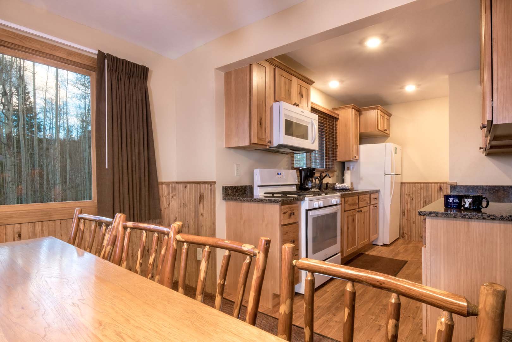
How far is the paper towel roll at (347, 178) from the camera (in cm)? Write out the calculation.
Edge pixels: (348, 170), (349, 187)
Actual size: about 28.9 cm
Size in pixels = sqrt((349 - 348)^2 + (187 - 170)^2) = 17 px
Focal length: about 290 px
Depth = focal length * actual size / size in pixels = 290 * 28.9 / 17 = 493.0 cm
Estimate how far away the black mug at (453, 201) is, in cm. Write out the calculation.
Edge pixels: (444, 201), (462, 201)
Actual size: about 11.6 cm
Size in pixels = 462 - 444 = 18 px
Depth = focal length * actual size / size in pixels = 290 * 11.6 / 18 = 186.9 cm
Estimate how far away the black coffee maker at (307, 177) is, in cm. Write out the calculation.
Edge pixels: (306, 167), (306, 190)
Actual size: about 29.1 cm
Size in pixels = 190 - 167 = 23 px
Depth = focal length * actual size / size in pixels = 290 * 29.1 / 23 = 366.9 cm
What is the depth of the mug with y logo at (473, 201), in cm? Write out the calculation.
Edge pixels: (461, 202), (489, 202)
Actual size: about 17.3 cm
Size in pixels = 489 - 461 = 28 px
Depth = focal length * actual size / size in pixels = 290 * 17.3 / 28 = 179.2 cm
